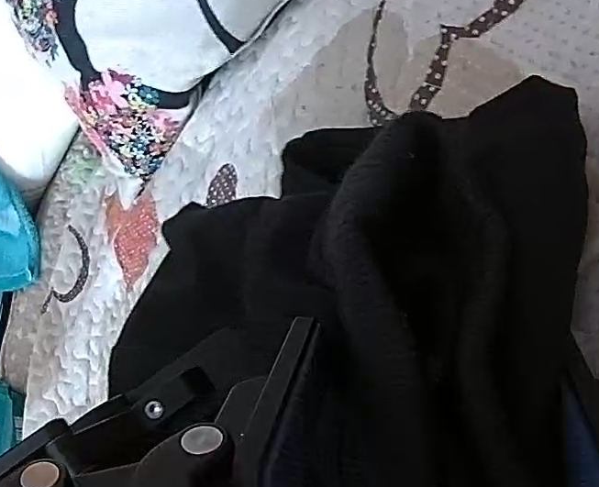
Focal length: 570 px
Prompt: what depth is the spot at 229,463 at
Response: 8.4 centimetres

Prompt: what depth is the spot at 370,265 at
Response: 11.6 centimetres

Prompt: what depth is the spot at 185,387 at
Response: 16.2 centimetres

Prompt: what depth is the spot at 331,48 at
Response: 29.1 centimetres

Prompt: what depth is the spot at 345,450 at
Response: 11.3 centimetres

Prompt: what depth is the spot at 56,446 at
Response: 12.9 centimetres

